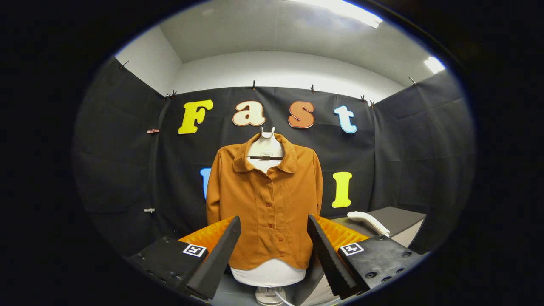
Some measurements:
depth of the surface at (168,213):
33.0in.
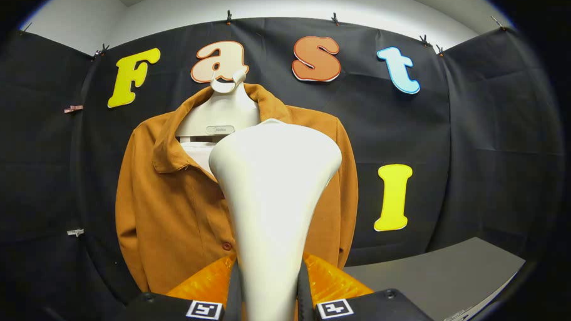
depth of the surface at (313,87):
29.5in.
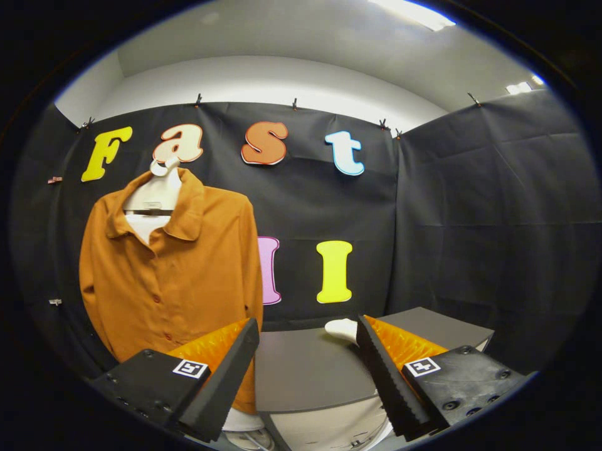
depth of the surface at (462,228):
27.9in.
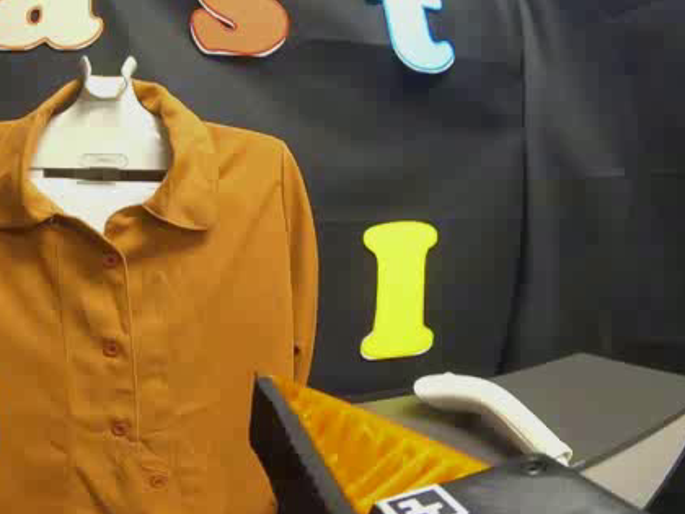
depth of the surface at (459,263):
46.4in.
